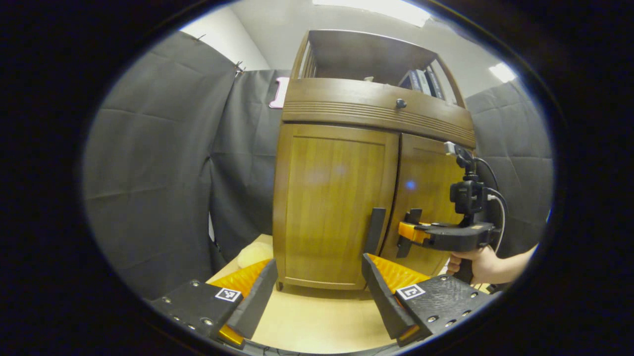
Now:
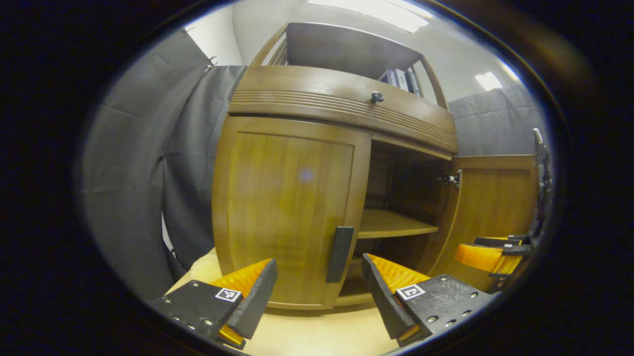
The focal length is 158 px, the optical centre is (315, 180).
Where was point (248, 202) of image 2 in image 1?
[304, 192]
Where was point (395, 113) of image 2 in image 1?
[417, 116]
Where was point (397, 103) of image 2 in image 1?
[419, 106]
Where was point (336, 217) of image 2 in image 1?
[372, 203]
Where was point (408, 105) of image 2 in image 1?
[429, 107]
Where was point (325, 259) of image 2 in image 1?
[362, 239]
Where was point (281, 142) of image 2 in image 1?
[328, 144]
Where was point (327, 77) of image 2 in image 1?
[358, 88]
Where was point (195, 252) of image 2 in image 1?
[240, 243]
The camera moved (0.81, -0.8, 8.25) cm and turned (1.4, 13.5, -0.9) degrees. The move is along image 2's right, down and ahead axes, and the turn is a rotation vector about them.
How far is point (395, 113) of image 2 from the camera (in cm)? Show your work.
Match in image 1: (417, 116)
Lens distortion: too large to triangulate
Depth ≈ 29.3 cm
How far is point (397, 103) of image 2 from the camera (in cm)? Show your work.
Match in image 1: (419, 106)
Lens distortion: too large to triangulate
Depth ≈ 29.5 cm
